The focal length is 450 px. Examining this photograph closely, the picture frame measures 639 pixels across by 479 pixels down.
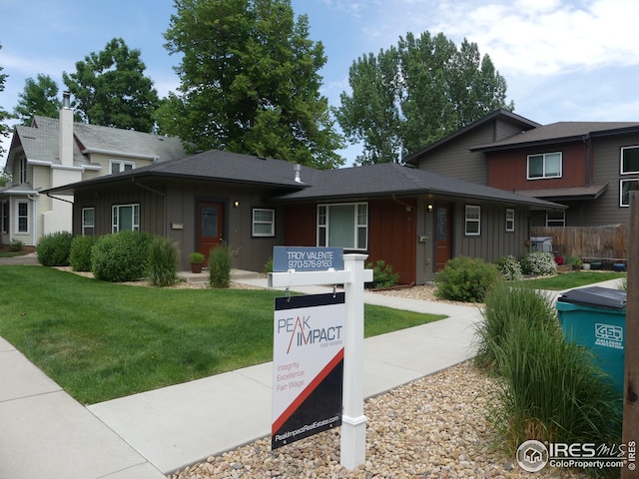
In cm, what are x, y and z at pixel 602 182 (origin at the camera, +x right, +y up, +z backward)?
(1234, 250, -1964)

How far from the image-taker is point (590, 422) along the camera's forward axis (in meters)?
2.64

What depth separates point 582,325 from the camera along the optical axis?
3242 millimetres

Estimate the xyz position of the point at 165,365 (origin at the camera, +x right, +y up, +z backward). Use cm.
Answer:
(-156, -127, -454)

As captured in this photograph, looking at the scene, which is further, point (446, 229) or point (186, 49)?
point (186, 49)

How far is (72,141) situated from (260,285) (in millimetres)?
17872

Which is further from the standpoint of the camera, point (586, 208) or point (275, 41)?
point (275, 41)

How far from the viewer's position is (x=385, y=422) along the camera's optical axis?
3434 millimetres

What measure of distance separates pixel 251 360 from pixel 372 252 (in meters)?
8.60

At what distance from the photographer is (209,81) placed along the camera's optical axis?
29062 millimetres

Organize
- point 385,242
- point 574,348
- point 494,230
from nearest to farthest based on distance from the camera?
point 574,348, point 385,242, point 494,230

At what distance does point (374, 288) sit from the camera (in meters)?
11.4

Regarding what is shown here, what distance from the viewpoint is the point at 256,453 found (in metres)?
2.93

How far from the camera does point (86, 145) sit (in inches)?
966

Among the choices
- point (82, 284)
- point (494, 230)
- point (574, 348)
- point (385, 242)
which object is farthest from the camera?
point (494, 230)

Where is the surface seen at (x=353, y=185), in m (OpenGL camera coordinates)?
(1.07, 1.69, -14.02)

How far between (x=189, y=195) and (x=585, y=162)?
1706 centimetres

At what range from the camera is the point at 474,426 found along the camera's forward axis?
10.9 ft

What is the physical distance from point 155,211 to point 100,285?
3.29 metres

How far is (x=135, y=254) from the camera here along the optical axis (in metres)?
11.5

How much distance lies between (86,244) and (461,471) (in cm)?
1341

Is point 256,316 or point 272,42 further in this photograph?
point 272,42

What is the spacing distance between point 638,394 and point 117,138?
28.8m
